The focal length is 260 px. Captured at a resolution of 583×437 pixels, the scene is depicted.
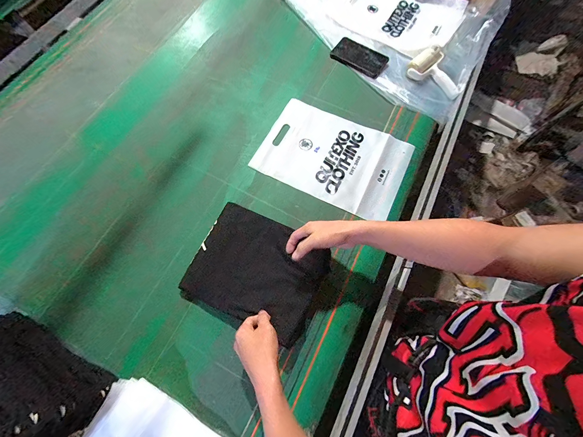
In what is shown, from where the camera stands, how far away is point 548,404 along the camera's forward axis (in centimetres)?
20.6

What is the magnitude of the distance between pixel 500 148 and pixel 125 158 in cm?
223.1

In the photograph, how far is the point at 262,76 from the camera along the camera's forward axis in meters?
0.78

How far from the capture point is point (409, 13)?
85.0 centimetres

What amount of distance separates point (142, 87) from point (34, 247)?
50.3cm

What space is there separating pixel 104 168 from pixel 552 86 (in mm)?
2705

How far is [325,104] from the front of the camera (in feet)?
2.44

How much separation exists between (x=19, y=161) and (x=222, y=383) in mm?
796

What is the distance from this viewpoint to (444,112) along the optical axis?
711mm

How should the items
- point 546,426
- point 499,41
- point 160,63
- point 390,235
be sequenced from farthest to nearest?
point 499,41 → point 160,63 → point 390,235 → point 546,426

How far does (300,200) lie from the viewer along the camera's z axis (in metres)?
0.64

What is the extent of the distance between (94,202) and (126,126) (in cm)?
22.0

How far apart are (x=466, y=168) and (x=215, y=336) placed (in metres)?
1.83

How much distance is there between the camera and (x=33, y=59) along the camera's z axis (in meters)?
0.88

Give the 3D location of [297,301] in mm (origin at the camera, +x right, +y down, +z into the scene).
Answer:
(13, 175, 543)

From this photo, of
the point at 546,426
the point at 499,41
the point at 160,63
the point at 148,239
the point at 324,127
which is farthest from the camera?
the point at 499,41

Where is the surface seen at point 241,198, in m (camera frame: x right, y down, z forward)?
(-0.123, -0.049, 0.637)

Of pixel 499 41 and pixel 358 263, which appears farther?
pixel 499 41

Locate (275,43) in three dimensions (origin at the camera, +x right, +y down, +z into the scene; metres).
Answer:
(-0.051, -0.558, 0.822)

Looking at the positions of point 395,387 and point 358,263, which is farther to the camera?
point 358,263

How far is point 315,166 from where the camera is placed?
66.9 cm

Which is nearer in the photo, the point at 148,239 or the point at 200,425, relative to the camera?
the point at 200,425

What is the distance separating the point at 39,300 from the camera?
0.55 m
